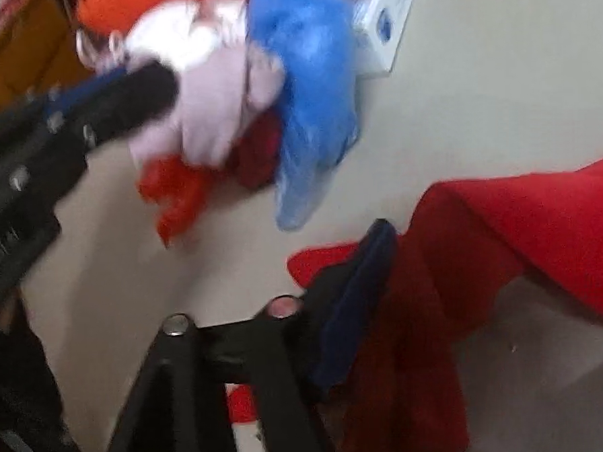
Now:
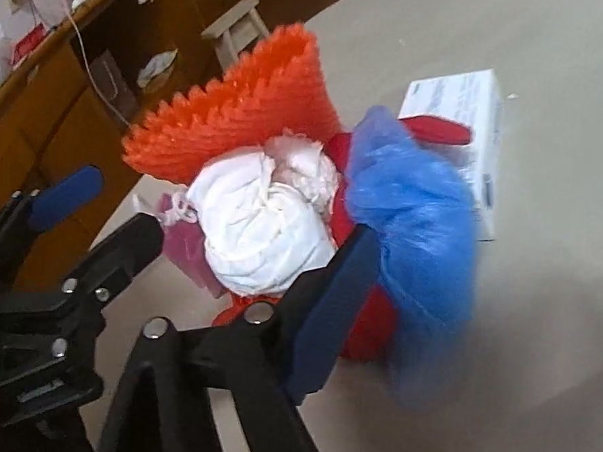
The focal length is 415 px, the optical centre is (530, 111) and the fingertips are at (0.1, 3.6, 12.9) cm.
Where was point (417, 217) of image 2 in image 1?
[293, 21]
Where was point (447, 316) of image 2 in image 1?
[320, 118]
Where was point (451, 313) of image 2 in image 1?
[323, 115]
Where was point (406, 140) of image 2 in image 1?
out of view
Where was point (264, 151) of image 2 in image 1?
[193, 0]
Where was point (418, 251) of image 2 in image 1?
[293, 54]
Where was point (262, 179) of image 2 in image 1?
[185, 19]
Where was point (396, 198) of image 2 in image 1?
[277, 5]
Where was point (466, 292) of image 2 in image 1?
[341, 99]
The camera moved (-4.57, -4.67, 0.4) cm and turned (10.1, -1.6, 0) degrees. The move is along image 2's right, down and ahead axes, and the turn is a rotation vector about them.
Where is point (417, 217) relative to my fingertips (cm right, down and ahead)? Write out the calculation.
Match in image 1: (293, 21)
Lens distortion: too large to triangulate
Estimated depth: about 13.7 cm
Right of the camera: about -3.9 cm
Down from the camera: about 3.7 cm
Offset = (right, down, depth) - fingertips = (-3.9, 3.7, 13.7) - (0.1, 3.6, 12.9) = (-4.0, 0.1, 0.8) cm
Between the fingers? maybe
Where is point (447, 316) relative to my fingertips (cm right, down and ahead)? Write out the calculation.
Match in image 1: (320, 118)
Lens distortion: too large to triangulate
Estimated depth: about 14.1 cm
Right of the camera: about -3.1 cm
Down from the camera: about 7.7 cm
Offset = (right, down, depth) - fingertips = (-3.1, 7.7, 14.1) - (0.1, 3.6, 12.9) = (-3.2, 4.1, 1.2) cm
Between the fingers? no
